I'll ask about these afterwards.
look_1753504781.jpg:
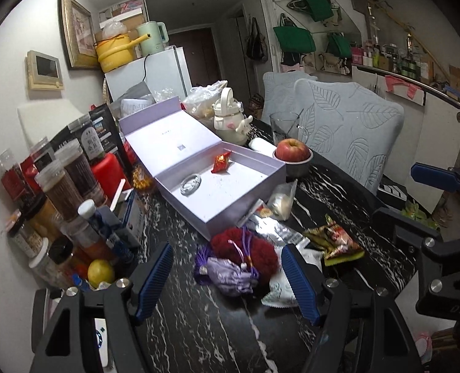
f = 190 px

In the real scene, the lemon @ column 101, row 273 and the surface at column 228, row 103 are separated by 53.3 centimeters, point to point.
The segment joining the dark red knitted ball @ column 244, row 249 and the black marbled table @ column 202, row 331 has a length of 13.5 centimeters.
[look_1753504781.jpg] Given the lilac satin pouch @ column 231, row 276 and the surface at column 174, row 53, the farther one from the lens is the surface at column 174, row 53.
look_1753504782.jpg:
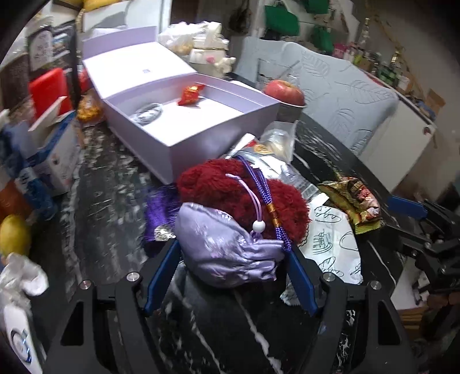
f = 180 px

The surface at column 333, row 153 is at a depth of 28.9 centimeters.
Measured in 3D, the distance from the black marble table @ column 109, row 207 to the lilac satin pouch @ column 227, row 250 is 14.7 centimeters.
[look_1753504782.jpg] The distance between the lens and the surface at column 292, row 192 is 11.7 centimeters.
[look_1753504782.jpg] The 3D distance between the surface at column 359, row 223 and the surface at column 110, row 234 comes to 24.5 centimeters.
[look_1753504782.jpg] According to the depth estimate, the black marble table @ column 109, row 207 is 16.0 centimeters from the camera.
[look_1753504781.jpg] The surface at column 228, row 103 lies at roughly 52.4 centimeters from the camera.
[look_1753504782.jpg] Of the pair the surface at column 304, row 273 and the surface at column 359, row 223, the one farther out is the surface at column 359, row 223.
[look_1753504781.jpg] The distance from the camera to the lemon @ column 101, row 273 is 24.4 centimeters.
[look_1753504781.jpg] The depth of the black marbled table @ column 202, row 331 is 20.1 centimeters.
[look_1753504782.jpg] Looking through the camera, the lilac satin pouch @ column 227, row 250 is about 9.1 centimeters away.
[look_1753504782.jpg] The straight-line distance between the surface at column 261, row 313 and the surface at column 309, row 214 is 9.1 centimeters.
